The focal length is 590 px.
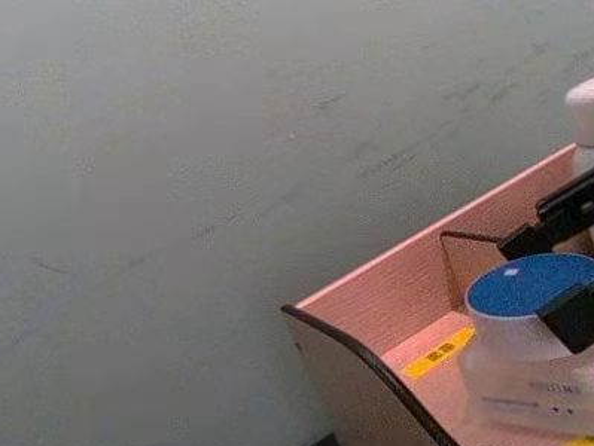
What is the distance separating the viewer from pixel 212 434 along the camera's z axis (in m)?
0.418

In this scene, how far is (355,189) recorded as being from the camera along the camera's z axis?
0.418 metres

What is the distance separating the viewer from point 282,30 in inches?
14.69

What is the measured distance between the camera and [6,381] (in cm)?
35.3

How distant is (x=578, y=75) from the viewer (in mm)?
474

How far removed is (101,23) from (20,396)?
234 mm

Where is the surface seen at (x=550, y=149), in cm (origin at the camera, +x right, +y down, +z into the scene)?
(20.2, -5.9, 47.8)

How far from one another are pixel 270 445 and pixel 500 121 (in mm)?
303

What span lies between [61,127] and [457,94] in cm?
27.6

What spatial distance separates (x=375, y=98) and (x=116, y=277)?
211mm

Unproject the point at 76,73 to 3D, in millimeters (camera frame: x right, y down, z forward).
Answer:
(-127, -87, 331)

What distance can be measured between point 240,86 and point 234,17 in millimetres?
43

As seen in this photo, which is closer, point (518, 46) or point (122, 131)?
point (122, 131)

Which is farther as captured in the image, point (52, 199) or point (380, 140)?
point (380, 140)

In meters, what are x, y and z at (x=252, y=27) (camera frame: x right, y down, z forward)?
(-0.028, -0.123, 0.365)

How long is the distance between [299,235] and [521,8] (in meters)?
0.237

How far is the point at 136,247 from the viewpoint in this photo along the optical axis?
366mm

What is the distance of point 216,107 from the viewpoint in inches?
14.46

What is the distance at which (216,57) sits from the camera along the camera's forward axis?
361mm

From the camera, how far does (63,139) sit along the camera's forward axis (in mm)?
336
